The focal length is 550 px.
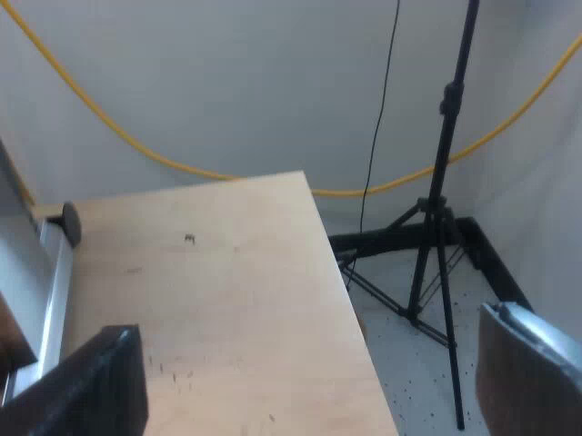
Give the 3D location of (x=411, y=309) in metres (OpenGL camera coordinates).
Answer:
(0.296, -0.215, -1.468)

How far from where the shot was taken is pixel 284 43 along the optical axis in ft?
3.60

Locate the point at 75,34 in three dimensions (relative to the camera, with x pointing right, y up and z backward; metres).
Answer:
(-0.396, 0.343, -0.990)

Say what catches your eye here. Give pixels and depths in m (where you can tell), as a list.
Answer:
- black tripod (449, 100): 1.010 m
- yellow cable (182, 169)

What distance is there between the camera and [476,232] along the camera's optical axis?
5.355ft

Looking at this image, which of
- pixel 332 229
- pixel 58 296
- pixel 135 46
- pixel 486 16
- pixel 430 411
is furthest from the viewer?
pixel 332 229

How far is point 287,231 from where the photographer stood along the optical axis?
2.160 feet

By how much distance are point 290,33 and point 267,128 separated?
0.717 feet

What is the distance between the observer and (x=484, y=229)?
1589 millimetres

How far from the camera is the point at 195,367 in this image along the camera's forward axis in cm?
52.0

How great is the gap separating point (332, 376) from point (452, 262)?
1239mm

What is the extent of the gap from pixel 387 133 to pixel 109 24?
0.65 m

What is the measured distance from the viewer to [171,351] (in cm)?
53.3

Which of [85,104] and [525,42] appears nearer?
[85,104]

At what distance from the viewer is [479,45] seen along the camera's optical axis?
121.2 centimetres

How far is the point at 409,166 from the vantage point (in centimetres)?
140.1

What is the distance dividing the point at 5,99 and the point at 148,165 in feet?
0.97

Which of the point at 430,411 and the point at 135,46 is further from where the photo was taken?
the point at 430,411
